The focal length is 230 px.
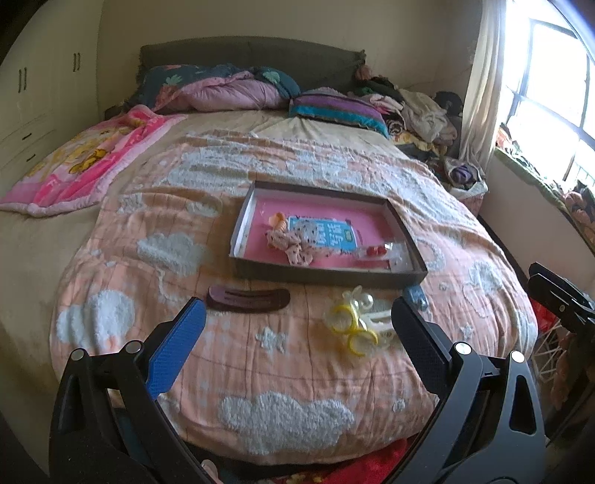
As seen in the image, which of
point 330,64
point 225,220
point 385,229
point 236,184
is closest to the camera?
point 225,220

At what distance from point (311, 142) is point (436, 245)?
569mm

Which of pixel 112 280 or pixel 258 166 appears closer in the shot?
pixel 112 280

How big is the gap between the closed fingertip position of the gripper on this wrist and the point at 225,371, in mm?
165

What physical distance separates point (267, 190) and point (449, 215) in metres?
0.51

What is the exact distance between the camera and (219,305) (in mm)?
272

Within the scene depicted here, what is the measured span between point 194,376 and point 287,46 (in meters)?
2.27

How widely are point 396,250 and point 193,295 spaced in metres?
0.32

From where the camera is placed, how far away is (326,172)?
623 millimetres

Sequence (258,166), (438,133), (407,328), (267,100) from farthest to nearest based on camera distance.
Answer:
(438,133), (267,100), (258,166), (407,328)

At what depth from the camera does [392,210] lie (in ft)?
1.52

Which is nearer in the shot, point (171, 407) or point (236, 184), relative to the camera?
point (171, 407)

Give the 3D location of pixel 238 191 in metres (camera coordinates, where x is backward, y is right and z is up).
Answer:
(-0.482, -0.127, 0.099)

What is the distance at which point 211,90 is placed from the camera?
1.05 metres

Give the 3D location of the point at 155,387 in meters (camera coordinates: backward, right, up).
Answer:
(-0.054, -0.048, -0.051)

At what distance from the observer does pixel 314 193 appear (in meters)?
0.48

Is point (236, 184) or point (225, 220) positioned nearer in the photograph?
point (225, 220)

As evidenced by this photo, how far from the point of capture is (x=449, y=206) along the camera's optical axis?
0.61 metres

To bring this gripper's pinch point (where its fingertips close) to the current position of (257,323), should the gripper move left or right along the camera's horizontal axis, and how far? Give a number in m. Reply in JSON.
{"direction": "left", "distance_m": 0.048}

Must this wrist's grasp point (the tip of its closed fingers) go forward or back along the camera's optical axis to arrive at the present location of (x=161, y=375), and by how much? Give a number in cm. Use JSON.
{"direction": "back", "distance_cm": 7.1}

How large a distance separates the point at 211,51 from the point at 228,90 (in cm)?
94.8

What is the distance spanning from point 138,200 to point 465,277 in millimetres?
697

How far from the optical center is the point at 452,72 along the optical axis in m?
1.42

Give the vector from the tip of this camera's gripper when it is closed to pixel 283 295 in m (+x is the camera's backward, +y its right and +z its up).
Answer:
(-0.158, -0.017, -0.040)

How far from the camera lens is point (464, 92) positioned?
1.38 m

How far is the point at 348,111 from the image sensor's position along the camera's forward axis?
1.17 m

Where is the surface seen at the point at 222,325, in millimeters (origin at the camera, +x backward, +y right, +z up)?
(-255, -90, -107)
